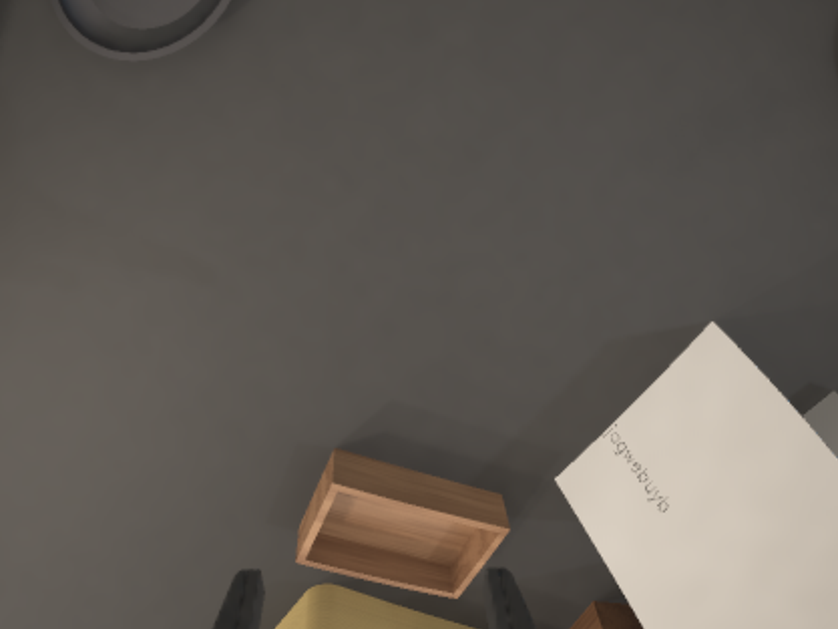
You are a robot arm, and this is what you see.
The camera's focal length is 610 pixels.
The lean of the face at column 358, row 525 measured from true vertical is 90°.
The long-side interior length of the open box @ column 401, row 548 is 0.061 m.
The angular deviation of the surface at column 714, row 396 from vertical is 21°.
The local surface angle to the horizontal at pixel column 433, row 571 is 89°.
